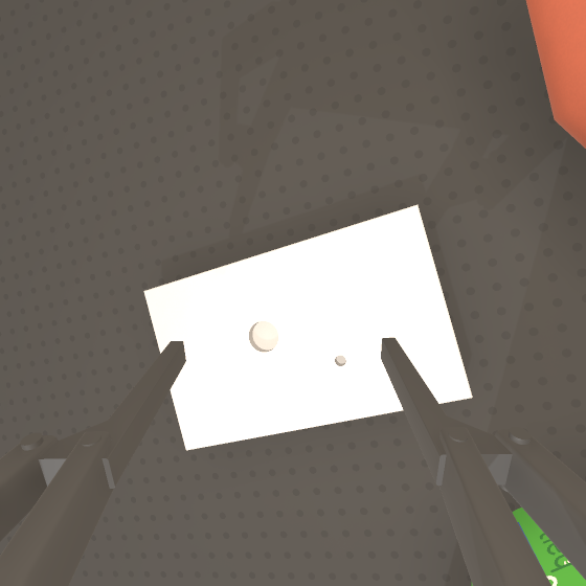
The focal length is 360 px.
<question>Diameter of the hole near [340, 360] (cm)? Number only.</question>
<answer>0.5</answer>
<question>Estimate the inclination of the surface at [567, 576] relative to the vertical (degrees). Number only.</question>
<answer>4</answer>
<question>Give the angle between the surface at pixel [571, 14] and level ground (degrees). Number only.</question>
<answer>62</answer>
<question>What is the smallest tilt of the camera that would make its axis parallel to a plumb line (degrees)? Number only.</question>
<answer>14</answer>
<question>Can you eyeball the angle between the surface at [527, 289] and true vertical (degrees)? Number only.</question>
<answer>90</answer>
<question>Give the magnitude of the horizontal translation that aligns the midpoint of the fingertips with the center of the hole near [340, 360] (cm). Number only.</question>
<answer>2.3</answer>
